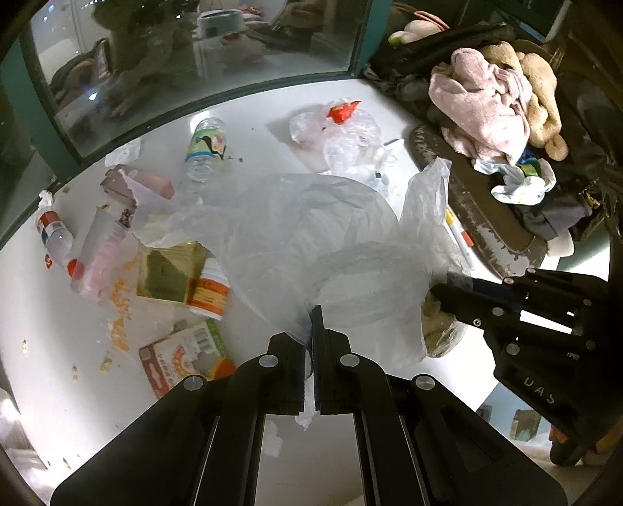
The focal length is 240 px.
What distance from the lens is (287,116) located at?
1.511 ft

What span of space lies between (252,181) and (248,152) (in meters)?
0.073

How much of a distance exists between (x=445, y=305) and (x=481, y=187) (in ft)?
1.322

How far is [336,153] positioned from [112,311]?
0.384 meters

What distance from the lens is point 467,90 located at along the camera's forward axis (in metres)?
0.335

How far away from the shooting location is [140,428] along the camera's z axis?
0.132 ft

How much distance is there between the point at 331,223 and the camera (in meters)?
0.131

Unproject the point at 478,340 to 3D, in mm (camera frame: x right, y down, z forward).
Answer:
(267, 139, 302)

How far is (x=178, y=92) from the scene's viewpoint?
0.394m

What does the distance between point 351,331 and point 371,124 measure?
1.025 feet

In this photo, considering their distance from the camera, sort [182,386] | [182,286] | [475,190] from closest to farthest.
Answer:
[182,386] → [182,286] → [475,190]

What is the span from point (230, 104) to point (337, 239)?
0.518 m

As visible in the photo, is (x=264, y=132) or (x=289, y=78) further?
(x=289, y=78)

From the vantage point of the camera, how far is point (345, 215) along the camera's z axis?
135 millimetres

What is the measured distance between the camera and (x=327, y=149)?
34.0cm

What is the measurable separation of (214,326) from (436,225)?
25.4 centimetres

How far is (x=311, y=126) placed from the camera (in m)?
0.346

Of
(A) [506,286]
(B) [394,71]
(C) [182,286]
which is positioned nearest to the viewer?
(A) [506,286]

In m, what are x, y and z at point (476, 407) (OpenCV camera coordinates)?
(0.260, 0.241, 0.254)

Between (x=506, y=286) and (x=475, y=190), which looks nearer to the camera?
(x=506, y=286)

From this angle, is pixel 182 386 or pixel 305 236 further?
pixel 305 236

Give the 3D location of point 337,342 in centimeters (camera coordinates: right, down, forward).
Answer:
(1.0, 3.5, 9.0)

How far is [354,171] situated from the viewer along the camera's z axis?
15.13 inches
